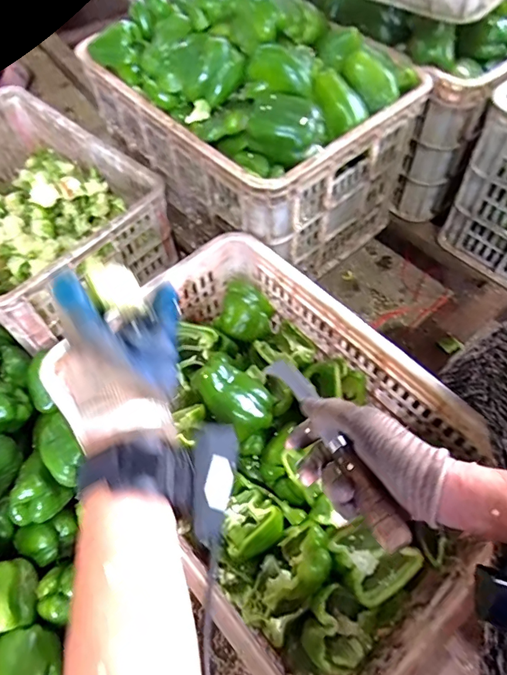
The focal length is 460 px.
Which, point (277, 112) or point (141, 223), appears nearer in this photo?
point (277, 112)

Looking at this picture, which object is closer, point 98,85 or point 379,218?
point 98,85

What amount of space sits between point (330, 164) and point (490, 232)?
0.332 metres

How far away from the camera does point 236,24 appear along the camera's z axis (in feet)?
2.154

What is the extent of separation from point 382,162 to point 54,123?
641 millimetres

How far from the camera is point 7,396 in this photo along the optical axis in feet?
2.349

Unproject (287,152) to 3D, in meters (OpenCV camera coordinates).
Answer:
(0.044, -0.244, 0.600)

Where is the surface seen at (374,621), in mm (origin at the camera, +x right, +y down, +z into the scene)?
(133, 316, 524)

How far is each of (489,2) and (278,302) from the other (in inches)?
19.62

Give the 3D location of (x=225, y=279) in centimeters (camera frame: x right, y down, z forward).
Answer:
(-4.6, -9.4, 74.5)

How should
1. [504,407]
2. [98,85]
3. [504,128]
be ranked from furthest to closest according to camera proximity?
[98,85]
[504,128]
[504,407]

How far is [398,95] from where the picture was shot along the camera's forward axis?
25.37 inches

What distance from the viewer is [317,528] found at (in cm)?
51.5

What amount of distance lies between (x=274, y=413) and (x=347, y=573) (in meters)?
0.214

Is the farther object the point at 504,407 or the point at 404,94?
the point at 404,94

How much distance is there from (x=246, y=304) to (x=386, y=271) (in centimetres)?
41.3

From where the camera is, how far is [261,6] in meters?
0.609

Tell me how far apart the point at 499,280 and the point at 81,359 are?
2.495 ft

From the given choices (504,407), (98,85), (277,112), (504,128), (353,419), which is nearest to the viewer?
(353,419)

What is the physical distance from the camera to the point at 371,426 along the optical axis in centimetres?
36.0

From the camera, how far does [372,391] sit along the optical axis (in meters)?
0.667

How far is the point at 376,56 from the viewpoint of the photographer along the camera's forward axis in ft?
2.098

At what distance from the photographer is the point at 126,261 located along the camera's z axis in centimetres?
81.3
